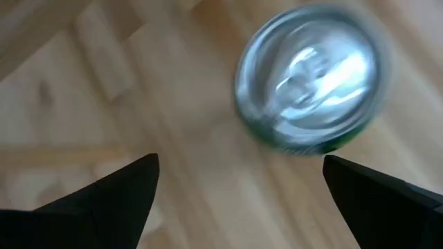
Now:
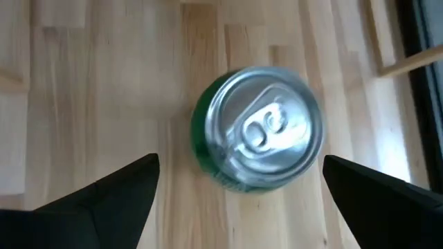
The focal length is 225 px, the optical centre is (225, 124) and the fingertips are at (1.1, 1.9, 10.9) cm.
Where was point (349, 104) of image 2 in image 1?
out of view
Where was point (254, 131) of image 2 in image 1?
[293, 87]
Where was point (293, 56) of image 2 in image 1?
out of view
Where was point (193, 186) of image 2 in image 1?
[288, 166]
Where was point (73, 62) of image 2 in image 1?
[141, 113]
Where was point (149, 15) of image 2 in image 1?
[172, 38]
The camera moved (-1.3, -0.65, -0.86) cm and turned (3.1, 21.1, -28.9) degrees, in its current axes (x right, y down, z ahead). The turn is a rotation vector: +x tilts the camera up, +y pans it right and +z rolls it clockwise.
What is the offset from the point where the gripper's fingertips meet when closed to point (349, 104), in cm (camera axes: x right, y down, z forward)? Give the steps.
Same point in image 1: out of view, so can't triangulate
Depth by eye ≈ 25.5 cm
Right of the camera = (x − centre x) × depth ÷ focal length = (349 − 225) × 25.5 ÷ 225 = 14.1 cm
Down from the camera = (y − centre y) × depth ÷ focal length = (104 − 124) × 25.5 ÷ 225 = -2.3 cm
Offset = (right, down, depth) − fingertips = (14.1, -2.3, 25.5) − (1.1, 1.9, 10.9) = (13.0, -4.2, 14.6) cm
If I closed now, would that point be between the fingertips? no
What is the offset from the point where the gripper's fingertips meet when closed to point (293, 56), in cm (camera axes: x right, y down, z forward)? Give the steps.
Same point in image 1: out of view, so can't triangulate
Depth by eye ≈ 24.8 cm
Right of the camera = (x − centre x) × depth ÷ focal length = (293 − 225) × 24.8 ÷ 225 = 7.5 cm
Down from the camera = (y − centre y) × depth ÷ focal length = (56 − 124) × 24.8 ÷ 225 = -7.5 cm
Offset = (right, down, depth) − fingertips = (7.5, -7.5, 24.8) − (1.1, 1.9, 10.9) = (6.4, -9.4, 13.9) cm
If I closed now, would that point be between the fingertips? no
